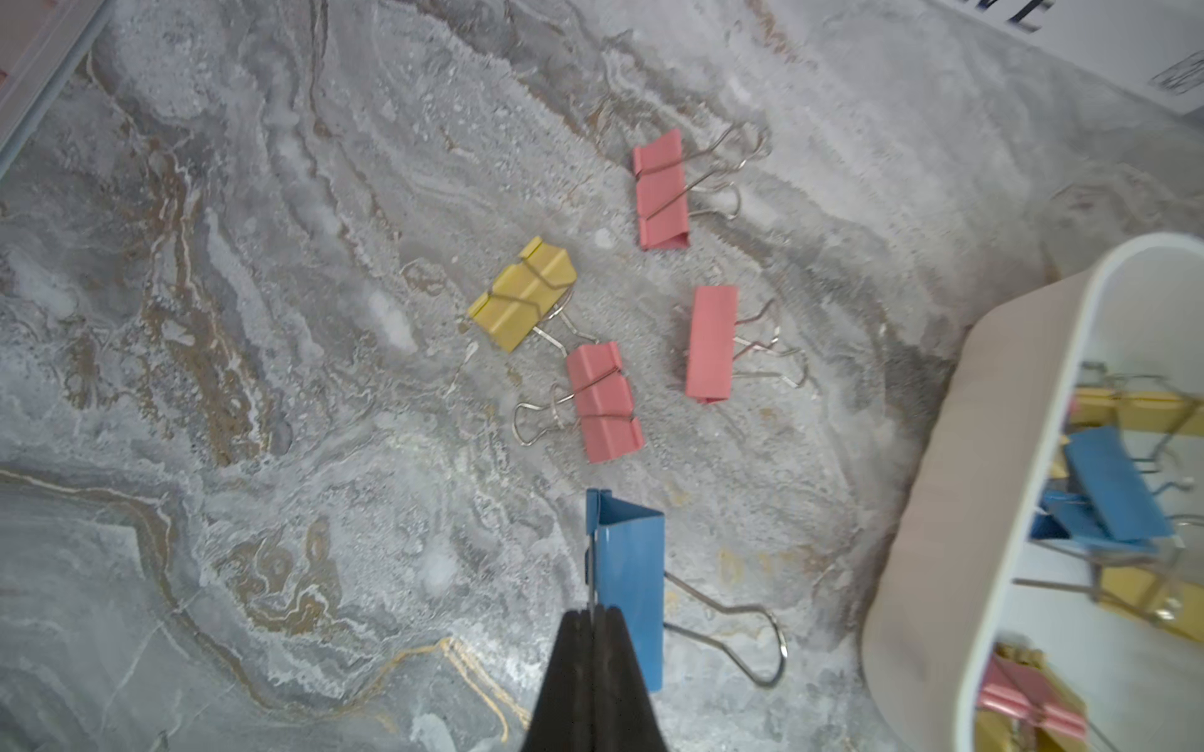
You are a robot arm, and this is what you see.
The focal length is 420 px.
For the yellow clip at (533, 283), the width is 0.029 m.
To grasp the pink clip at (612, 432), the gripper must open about 0.028 m.
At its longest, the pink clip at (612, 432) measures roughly 0.049 m.
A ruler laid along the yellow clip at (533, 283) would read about 0.050 m.
